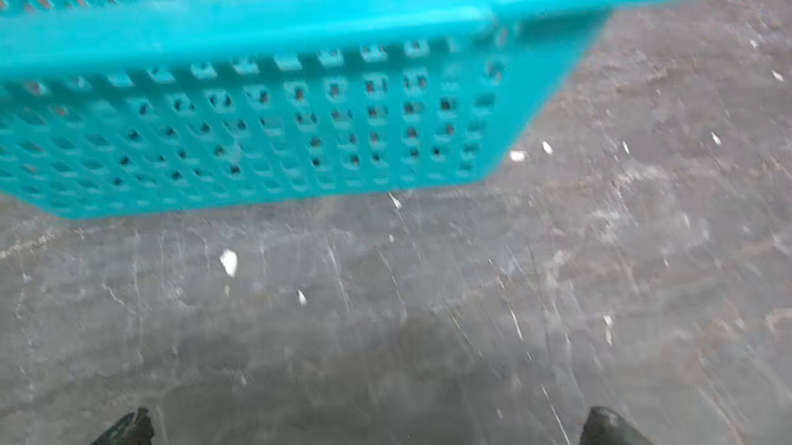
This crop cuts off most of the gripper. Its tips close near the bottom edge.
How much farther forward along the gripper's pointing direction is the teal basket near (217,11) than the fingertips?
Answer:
about 29 millimeters
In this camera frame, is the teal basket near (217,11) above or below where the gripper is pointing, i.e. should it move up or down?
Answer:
up
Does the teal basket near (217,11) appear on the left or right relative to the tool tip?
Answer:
left
